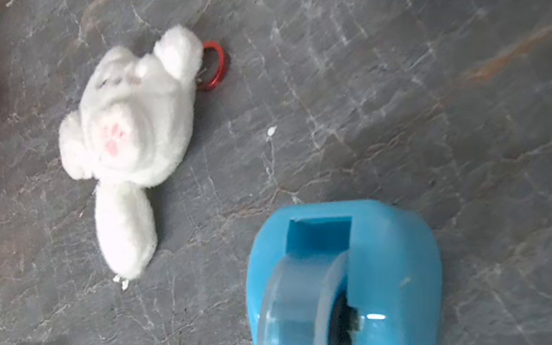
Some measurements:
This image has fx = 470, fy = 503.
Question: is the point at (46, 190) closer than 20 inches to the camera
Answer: Yes

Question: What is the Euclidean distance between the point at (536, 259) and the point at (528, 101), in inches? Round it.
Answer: 2 inches

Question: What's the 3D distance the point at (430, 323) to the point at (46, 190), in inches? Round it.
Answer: 10 inches

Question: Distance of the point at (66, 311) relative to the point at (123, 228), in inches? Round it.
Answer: 3 inches

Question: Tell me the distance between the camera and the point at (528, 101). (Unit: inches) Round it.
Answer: 7 inches

